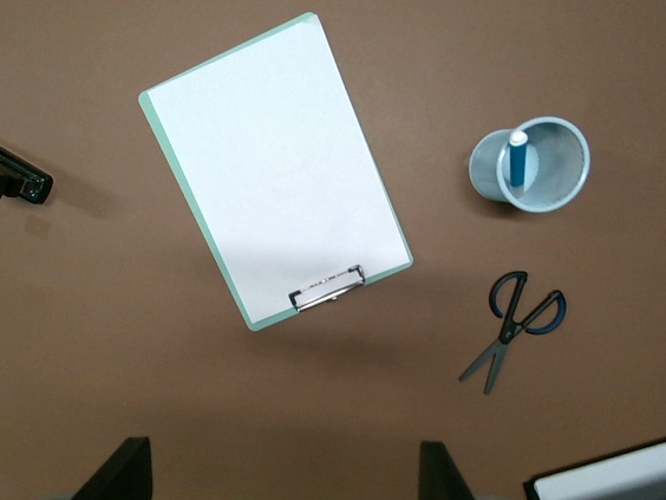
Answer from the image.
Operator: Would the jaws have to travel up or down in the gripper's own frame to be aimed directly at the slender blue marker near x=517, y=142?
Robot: up
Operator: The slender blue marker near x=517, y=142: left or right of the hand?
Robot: right
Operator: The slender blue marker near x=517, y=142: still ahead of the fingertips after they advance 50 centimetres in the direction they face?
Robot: no
